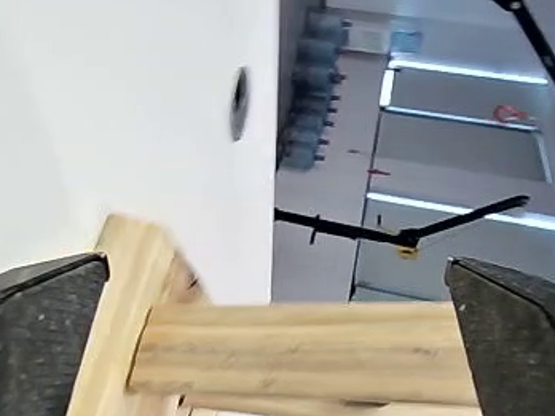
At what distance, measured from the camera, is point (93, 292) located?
3.66 inches

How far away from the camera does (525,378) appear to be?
7.0cm

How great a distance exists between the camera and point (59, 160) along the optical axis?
189 mm

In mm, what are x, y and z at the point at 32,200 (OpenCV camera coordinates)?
(-88, -3, 177)

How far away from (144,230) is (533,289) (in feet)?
0.60

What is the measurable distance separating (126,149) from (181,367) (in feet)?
0.35

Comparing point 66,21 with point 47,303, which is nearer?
point 47,303

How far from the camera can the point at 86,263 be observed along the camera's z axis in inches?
3.58

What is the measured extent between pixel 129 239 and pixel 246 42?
244 mm

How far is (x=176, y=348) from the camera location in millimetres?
208

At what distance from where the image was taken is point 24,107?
0.17 metres

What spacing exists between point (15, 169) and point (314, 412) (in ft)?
0.47

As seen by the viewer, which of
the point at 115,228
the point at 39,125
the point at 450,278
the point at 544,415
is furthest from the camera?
the point at 115,228

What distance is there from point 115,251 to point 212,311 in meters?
0.05

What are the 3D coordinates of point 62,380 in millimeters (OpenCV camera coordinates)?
(-37, 29, 83)

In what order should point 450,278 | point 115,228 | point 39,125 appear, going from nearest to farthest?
1. point 450,278
2. point 39,125
3. point 115,228

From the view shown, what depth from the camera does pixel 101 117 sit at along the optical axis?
0.698 feet

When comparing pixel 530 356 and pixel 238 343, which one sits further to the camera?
pixel 238 343

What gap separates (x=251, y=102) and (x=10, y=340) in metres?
0.41

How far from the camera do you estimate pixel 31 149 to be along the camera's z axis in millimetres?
172

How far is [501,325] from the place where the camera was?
77mm

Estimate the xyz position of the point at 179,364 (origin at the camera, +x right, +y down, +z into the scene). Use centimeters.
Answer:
(-4.2, 6.7, 20.6)

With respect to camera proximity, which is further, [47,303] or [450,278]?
[450,278]
